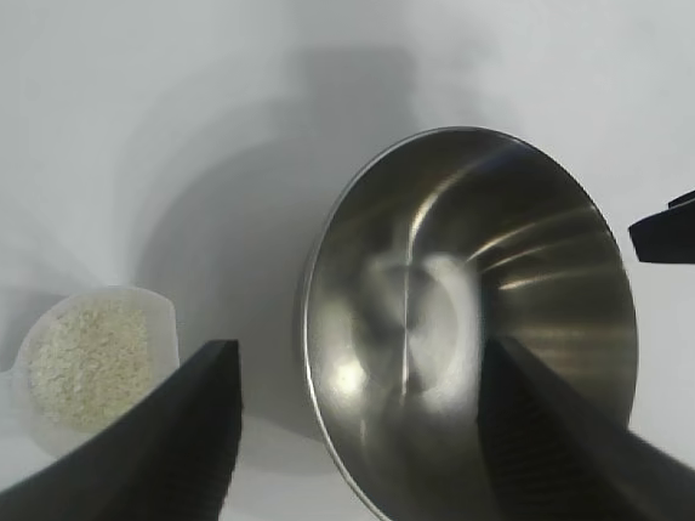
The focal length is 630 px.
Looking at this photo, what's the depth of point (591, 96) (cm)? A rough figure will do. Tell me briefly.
I'd say 50 cm.
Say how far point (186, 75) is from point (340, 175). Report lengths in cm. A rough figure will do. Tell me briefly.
Estimated: 11 cm.
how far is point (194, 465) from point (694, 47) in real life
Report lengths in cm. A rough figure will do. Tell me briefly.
My estimate is 63 cm.
